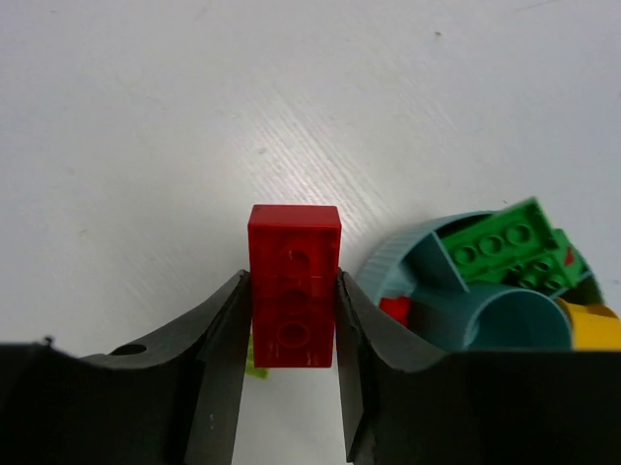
Prompt: Could you check which is nearer to the camera, the round central cup at column 507, row 320 or the yellow lego at column 591, row 325?
Response: the yellow lego

Prompt: Could you check which is nearer to the camera, the worktop at column 143, row 113 or the green lego at column 498, row 242?
Response: the green lego

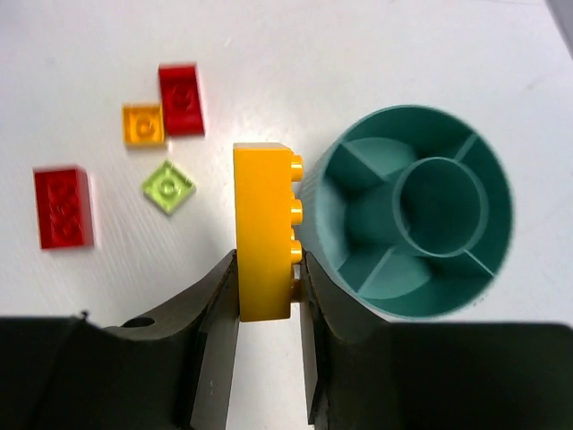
Prompt: Could you check which is nearer to the camera, the spot at column 252, row 24 or the teal divided bowl at column 498, row 179?
Response: the teal divided bowl at column 498, row 179

Prompt: Could you check which is nearer to the camera, the yellow brick at column 264, row 231 or the spot at column 81, row 184?
Response: the yellow brick at column 264, row 231

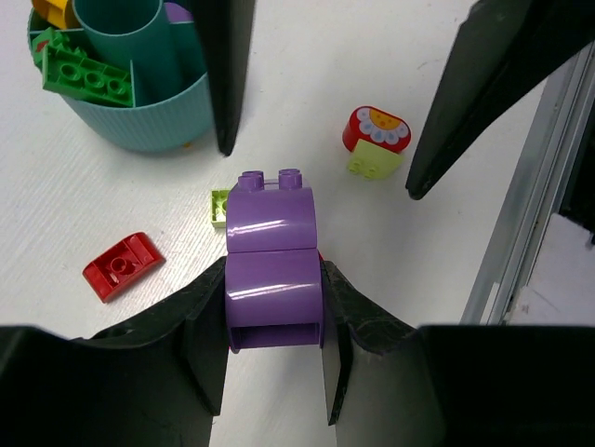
Prompt: Could you check which is nearer to the camera, the purple brick at column 271, row 234 or the spot at column 498, row 289?
Response: the purple brick at column 271, row 234

Prompt: Could you check which is nearer to the camera, the spot at column 431, row 21 or the spot at column 554, row 37?
Response: the spot at column 554, row 37

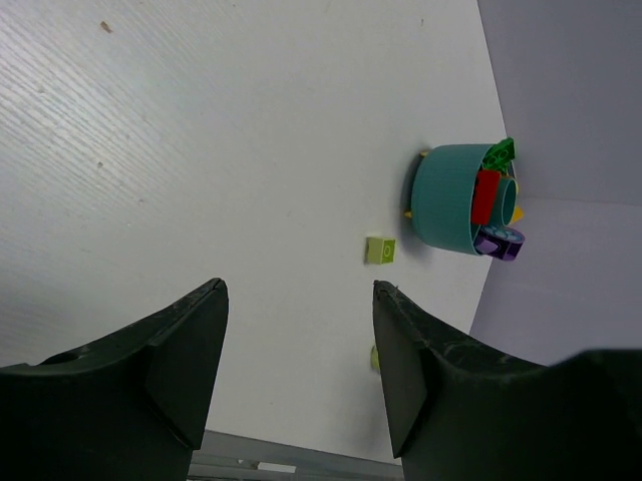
Prompt: Could you check which is nearer to the camera, the spot at column 131, row 96 or the lime lego at column 380, row 249?
Response: the spot at column 131, row 96

Prompt: Could you check which is nearer to the camera, the spot at column 113, row 383 or the bowl at column 451, row 200?
Response: the spot at column 113, row 383

